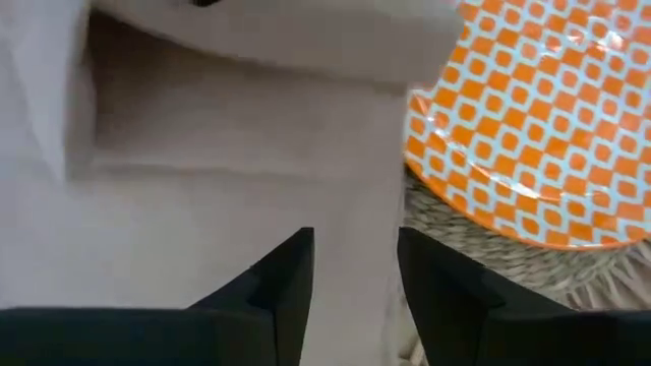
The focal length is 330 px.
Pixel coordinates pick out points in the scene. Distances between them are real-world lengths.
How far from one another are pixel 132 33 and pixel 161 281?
13.8 cm

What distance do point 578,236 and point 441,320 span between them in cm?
13.2

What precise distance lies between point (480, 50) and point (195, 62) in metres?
0.164

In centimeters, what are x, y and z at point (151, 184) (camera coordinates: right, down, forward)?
(-9.7, -0.1, 17.9)

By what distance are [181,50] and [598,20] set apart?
249 millimetres

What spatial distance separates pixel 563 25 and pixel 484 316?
0.215m

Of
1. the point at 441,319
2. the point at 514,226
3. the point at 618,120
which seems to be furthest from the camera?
the point at 618,120

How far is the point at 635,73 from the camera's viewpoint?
19.4cm

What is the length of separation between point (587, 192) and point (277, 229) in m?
0.169

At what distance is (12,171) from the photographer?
0.581 feet

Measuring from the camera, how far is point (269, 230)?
0.175 meters

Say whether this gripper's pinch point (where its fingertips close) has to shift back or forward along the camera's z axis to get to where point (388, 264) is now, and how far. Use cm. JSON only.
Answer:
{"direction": "forward", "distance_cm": 6.7}

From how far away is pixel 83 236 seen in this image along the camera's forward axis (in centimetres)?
17.4

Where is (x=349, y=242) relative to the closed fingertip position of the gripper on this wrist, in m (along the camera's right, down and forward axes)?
(0.001, 0.011, 0.068)

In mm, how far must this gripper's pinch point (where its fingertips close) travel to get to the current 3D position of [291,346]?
45

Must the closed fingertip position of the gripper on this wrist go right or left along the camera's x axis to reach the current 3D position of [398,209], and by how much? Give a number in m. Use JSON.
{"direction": "right", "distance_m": 0.028}

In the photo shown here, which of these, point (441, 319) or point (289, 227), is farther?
point (289, 227)

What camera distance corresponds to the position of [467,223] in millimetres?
182

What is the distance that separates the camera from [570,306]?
7.10 inches

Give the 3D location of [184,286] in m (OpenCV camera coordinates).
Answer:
(-0.075, 0.052, 0.172)

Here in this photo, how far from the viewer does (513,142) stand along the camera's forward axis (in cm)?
18.2

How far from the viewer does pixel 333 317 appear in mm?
171

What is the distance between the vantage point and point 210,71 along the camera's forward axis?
18.6cm

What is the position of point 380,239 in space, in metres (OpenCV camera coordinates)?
(0.029, 0.029, 0.179)

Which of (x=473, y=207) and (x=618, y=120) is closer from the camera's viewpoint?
(x=473, y=207)

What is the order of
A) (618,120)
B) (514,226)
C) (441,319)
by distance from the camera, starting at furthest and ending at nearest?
1. (618,120)
2. (514,226)
3. (441,319)

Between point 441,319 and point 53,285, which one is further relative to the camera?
point 53,285
